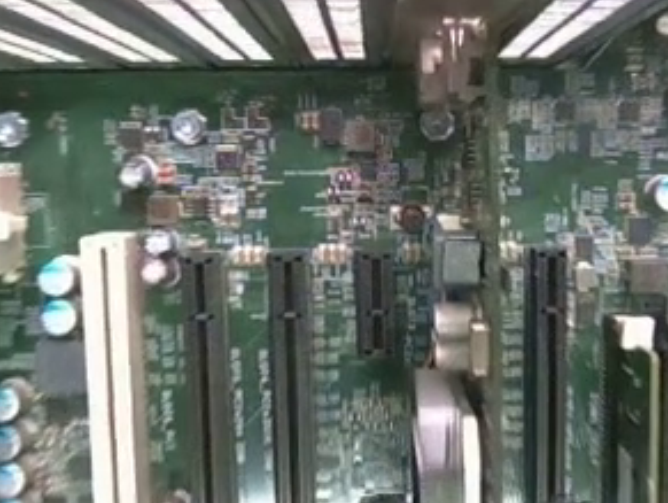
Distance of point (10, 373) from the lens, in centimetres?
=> 22.7
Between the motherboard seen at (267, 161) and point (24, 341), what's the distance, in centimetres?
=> 7.3
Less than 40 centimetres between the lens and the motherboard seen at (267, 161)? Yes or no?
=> yes
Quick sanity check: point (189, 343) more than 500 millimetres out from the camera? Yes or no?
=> no
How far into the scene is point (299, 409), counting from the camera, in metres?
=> 0.223
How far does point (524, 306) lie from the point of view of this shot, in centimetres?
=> 21.6
